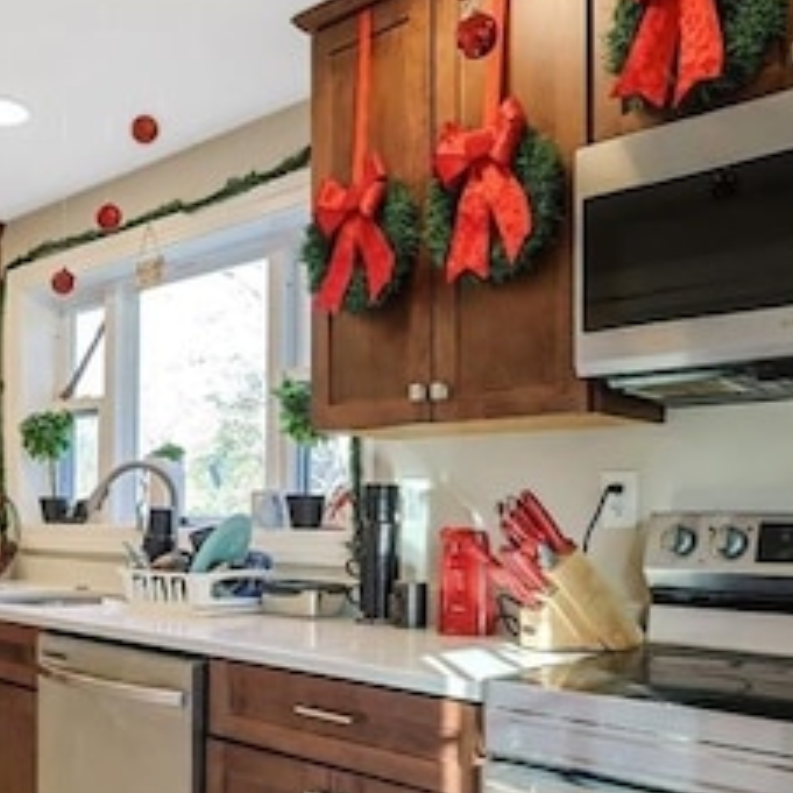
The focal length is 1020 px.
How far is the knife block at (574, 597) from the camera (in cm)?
188.6
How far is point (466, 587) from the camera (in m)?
2.215
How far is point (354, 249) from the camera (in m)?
2.123
